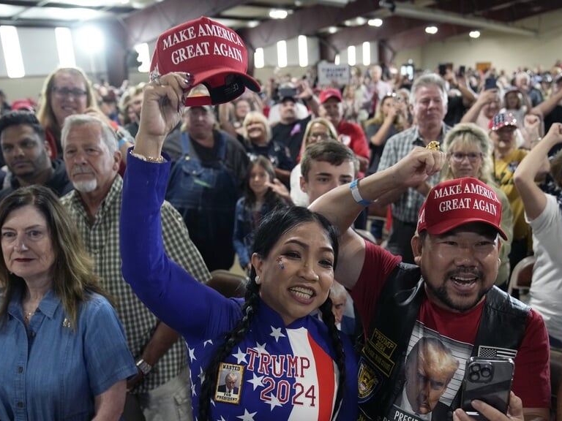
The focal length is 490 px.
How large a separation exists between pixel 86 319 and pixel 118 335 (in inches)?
4.5

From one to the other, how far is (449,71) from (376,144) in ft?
19.2

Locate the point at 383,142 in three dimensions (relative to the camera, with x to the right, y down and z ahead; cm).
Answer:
(102, -67, 481)

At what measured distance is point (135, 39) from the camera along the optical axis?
624 inches

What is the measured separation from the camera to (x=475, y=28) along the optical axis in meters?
25.8

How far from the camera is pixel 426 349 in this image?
1.34 meters

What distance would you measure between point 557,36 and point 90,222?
3022 cm

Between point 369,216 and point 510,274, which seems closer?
point 510,274

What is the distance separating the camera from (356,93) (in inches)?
441

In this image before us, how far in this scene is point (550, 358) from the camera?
163 centimetres

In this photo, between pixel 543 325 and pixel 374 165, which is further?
pixel 374 165

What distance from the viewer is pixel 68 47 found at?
16.8 metres

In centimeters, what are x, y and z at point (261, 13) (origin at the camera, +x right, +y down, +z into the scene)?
(-75, -770, 1921)

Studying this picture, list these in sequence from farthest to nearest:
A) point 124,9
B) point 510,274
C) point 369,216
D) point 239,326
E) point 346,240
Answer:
1. point 124,9
2. point 369,216
3. point 510,274
4. point 346,240
5. point 239,326

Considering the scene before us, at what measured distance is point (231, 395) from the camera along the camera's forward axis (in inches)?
49.1

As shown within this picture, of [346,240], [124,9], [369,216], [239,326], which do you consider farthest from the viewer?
[124,9]

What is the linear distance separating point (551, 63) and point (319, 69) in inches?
948

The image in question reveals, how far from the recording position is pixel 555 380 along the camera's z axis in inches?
61.8

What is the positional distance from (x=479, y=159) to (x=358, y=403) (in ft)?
6.29

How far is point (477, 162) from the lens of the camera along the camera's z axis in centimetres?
283

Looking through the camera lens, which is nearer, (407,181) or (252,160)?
(407,181)

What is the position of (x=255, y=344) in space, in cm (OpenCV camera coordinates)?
(-7, 36, 131)

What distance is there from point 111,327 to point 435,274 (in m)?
1.05
